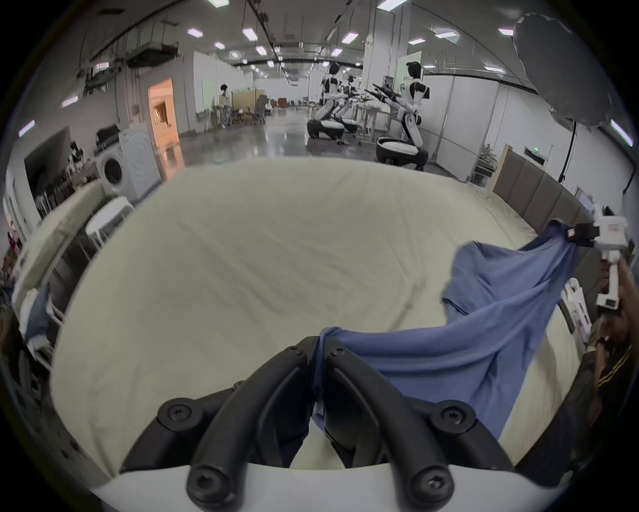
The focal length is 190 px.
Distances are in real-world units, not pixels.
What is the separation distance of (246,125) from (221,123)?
1.134 m

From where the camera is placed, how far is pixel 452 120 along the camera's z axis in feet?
6.861

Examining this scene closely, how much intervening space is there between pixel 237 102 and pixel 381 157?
6248 mm

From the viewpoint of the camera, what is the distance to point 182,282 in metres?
0.297

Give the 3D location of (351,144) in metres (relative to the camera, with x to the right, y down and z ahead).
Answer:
(0.599, -2.088, 3.105)

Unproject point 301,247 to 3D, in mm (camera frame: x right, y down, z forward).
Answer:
(-38, -20, 383)

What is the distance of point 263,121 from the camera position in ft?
17.061

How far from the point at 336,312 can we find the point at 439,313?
0.618 feet

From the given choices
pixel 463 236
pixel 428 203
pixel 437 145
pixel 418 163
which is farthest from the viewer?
pixel 437 145

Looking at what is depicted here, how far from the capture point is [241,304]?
0.920 ft

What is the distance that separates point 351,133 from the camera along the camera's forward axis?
4.014 metres

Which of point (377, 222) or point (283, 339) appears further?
point (377, 222)

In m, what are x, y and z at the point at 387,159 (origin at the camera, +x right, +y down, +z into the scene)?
(0.909, -1.310, 2.222)

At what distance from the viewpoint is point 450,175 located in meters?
2.496

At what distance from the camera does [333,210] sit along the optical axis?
490mm

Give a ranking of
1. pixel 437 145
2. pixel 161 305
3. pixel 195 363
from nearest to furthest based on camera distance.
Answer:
pixel 195 363
pixel 161 305
pixel 437 145

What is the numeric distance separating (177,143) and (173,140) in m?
0.981

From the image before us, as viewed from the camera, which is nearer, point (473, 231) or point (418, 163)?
point (473, 231)

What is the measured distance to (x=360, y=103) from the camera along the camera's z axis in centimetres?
340.4

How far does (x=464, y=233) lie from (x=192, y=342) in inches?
28.57

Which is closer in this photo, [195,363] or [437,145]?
[195,363]

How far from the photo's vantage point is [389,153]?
2.153 m

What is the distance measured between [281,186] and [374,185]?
1.090ft
